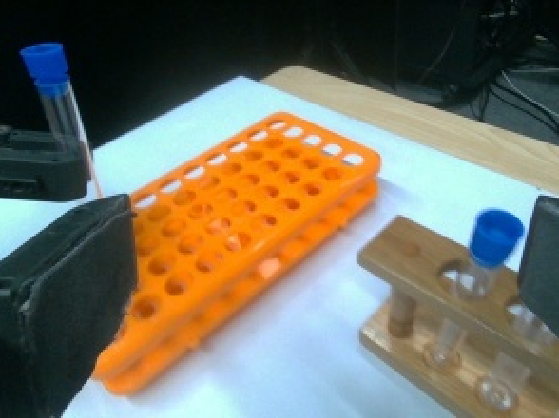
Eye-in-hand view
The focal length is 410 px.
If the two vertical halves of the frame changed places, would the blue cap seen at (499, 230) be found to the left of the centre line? yes
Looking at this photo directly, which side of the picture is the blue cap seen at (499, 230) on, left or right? right
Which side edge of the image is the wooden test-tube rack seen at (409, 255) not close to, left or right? left
